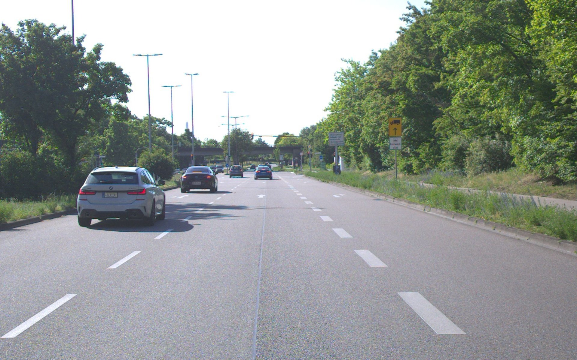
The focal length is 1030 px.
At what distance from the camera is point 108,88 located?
4235cm

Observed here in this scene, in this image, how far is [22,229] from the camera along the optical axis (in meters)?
24.2

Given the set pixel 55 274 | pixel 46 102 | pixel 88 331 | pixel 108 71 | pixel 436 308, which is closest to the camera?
pixel 88 331

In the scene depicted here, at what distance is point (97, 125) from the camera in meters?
43.7

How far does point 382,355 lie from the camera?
8.34 meters

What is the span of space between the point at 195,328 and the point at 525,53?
31240 mm

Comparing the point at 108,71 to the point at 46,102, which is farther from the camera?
the point at 108,71

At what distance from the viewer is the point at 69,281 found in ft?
44.4

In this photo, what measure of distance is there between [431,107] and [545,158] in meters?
27.3

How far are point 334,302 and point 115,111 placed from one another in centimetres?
3210

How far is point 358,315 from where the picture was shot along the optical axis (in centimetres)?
1047

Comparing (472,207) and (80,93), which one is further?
(80,93)

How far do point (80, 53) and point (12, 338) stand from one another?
29.7 m

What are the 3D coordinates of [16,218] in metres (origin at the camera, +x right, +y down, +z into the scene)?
(-6.37, 0.98, 24.24)

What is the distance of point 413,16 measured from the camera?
7043cm

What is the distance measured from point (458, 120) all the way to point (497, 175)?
10.3 m

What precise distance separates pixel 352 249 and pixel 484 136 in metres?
38.0

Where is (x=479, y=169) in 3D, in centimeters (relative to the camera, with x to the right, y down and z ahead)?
(951, -35, 5075)

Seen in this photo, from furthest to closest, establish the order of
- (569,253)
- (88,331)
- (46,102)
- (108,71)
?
(108,71) → (46,102) → (569,253) → (88,331)

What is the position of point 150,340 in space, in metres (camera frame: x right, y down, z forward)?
(-1.18, 1.42, 8.91)

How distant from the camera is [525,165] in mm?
40853

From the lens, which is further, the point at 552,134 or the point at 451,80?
the point at 451,80

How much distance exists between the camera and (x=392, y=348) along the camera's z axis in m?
8.54
